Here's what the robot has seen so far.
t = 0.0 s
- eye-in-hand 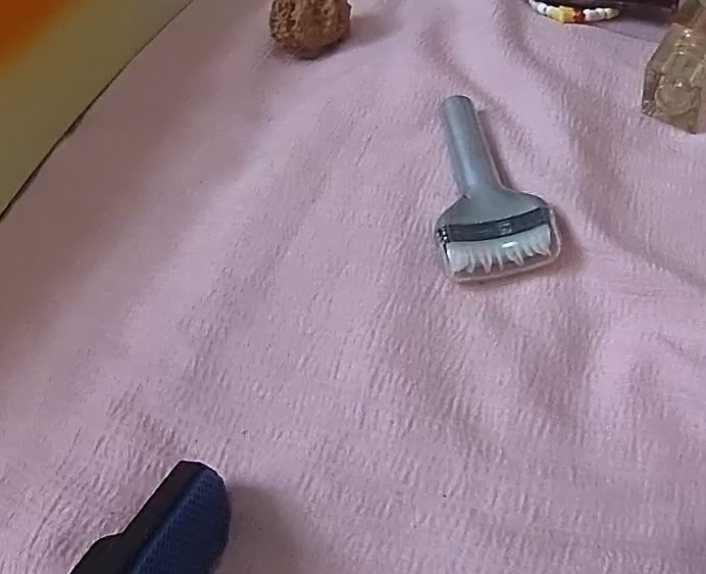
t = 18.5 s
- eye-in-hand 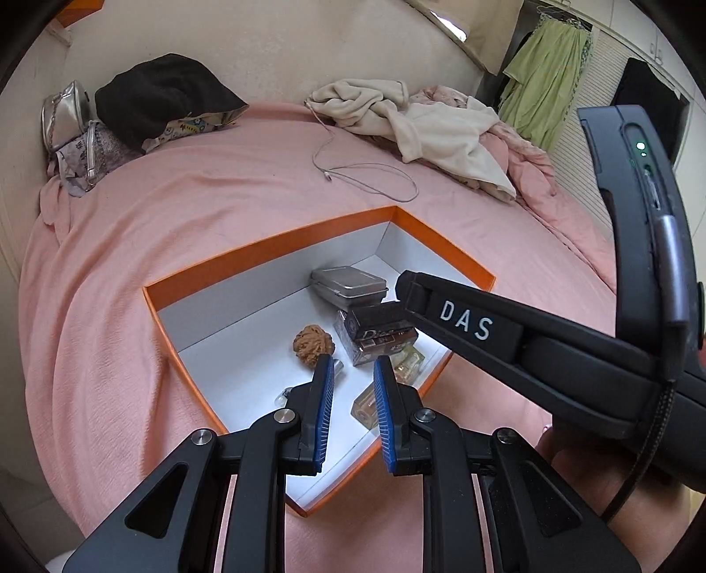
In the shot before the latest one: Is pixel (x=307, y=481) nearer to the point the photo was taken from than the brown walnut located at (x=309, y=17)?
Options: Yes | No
Yes
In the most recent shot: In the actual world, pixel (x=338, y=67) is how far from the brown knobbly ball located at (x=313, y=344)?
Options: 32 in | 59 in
32 in
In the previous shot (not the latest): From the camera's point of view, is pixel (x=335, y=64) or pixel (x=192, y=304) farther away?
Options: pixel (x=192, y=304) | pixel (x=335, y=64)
pixel (x=335, y=64)
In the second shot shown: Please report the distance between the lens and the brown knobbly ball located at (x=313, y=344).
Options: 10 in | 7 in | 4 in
7 in
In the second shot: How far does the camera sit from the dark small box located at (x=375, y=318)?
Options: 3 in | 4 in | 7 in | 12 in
7 in
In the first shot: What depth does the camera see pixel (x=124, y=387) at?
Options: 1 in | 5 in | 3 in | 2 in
5 in
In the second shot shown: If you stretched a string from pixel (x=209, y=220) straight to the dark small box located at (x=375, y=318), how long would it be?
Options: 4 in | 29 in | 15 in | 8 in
8 in
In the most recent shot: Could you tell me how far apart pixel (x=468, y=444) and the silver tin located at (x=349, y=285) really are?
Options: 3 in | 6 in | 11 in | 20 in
6 in
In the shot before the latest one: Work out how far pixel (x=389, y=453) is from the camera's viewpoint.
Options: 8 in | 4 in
4 in
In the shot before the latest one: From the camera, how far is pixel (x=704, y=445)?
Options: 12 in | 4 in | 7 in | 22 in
4 in
